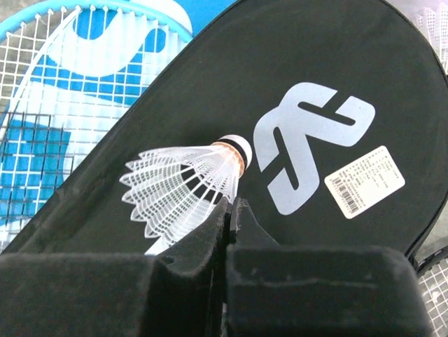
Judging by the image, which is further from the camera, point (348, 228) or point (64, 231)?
point (348, 228)

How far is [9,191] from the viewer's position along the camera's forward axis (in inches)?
7.77

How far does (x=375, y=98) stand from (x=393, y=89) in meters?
0.019

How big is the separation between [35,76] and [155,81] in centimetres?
8.2

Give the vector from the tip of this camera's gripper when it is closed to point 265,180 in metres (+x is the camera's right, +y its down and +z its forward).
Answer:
(0.024, -0.009, 0.066)

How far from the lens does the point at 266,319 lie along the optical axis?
30 millimetres

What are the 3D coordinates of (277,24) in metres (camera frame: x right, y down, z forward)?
(0.039, -0.107, 0.222)

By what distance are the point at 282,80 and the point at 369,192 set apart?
0.351ft

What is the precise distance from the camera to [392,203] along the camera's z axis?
220mm

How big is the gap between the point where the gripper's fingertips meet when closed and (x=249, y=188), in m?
0.065

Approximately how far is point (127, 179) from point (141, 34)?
0.363 ft

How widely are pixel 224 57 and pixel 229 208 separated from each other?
128 millimetres

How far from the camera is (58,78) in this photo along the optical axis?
214 millimetres

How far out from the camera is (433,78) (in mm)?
240

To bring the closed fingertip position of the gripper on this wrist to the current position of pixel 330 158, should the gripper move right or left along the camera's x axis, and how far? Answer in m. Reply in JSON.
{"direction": "right", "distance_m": 0.075}

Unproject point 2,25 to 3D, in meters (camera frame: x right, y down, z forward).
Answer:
(-0.146, -0.094, 0.210)

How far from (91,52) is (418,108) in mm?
256

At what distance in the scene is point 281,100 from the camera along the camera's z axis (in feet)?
0.733

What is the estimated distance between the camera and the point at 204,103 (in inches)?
8.37

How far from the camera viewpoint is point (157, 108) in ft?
0.679

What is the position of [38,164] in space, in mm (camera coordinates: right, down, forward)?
(-119, -2, 203)

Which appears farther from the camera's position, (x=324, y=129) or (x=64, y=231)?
(x=324, y=129)

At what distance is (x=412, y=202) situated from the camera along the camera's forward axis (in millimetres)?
222

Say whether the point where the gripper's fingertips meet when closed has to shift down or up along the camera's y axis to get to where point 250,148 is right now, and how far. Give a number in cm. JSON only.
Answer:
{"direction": "up", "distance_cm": 3.2}

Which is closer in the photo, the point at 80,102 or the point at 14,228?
the point at 14,228
